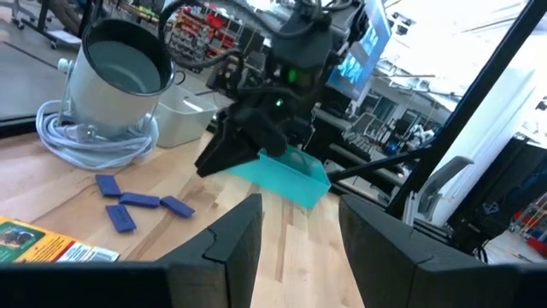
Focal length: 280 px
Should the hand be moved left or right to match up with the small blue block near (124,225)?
Left.
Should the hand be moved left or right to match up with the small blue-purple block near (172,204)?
Left.
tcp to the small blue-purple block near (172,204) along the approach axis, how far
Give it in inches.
Around 8.5 in.
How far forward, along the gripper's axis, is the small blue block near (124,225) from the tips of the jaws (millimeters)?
Around 151 mm.
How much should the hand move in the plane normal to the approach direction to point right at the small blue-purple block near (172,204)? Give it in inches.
Left by 5.7 in; down by 4.9 in.
